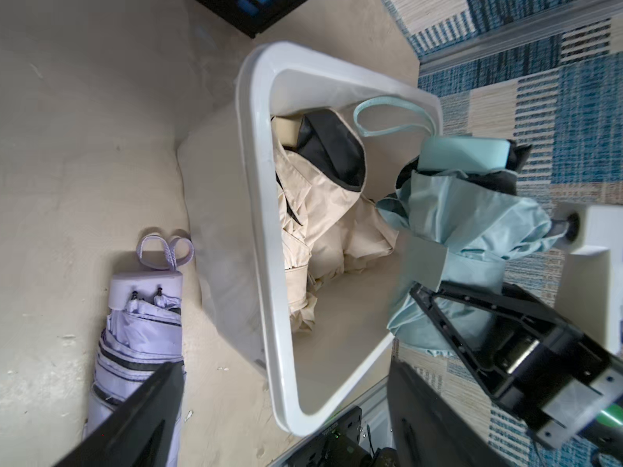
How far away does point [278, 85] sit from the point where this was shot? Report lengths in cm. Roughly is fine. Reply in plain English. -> Depth: 14 centimetres.
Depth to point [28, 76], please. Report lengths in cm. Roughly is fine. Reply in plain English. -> 15 centimetres or so.
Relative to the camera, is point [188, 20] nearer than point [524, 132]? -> Yes.
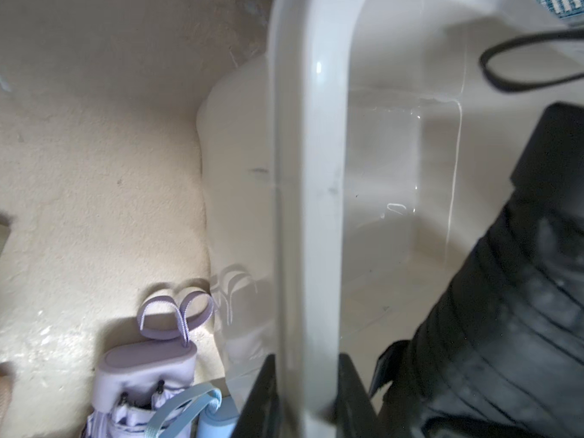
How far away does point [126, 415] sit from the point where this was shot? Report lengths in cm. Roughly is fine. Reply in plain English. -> Depth: 16 centimetres.
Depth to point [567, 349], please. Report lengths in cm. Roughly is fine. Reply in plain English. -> 8 centimetres or so.
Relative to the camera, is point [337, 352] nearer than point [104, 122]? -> Yes.
